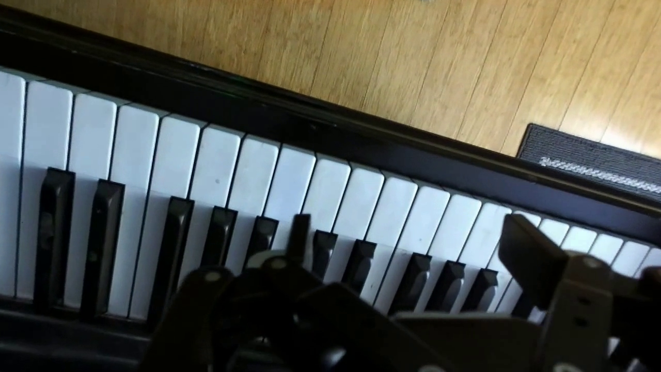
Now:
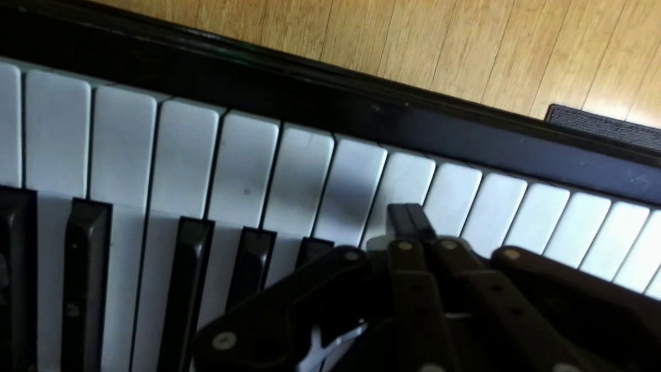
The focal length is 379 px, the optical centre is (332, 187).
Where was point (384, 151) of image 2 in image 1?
[314, 156]
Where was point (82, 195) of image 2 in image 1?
[105, 177]
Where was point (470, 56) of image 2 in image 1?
[454, 76]
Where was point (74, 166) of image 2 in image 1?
[101, 157]
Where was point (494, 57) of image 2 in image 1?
[477, 77]
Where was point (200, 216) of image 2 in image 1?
[184, 196]
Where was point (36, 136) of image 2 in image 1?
[78, 136]
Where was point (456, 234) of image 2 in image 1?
[367, 220]
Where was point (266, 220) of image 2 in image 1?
[230, 202]
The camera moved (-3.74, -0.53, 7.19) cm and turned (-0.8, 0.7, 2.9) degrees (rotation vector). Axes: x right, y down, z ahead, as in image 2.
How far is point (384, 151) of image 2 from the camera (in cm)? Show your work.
In image 1: (314, 156)
Lens distortion: small
Without the rotation = (314, 156) rotated by (0.8, -0.7, -2.9) degrees = (308, 152)
Parallax in x = 308 - 384 = -76 px
Pixels from centre = 308 - 332 = -24 px
Depth = (focal length × move right - pixels from centre × move ahead) / parallax = (379 × (-3.74) - (-24) × 7.19) / (-76) = (-1417.46 - (-172.56)) / (-76) = -1244.9 / (-76) = 16.4 cm
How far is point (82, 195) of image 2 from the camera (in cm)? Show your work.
In image 1: (105, 177)
Lens distortion: small
Without the rotation = (105, 177) rotated by (0.8, -0.7, -2.9) degrees = (98, 183)
Parallax in x = 98 - 82 = 16 px
Pixels from centre = 98 - 332 = -234 px
Depth = (focal length × move right - pixels from centre × move ahead) / parallax = (379 × (-3.74) - (-234) × 7.19) / 16 = (-1417.46 - (-1682.46)) / 16 = 265 / 16 = 16.6 cm
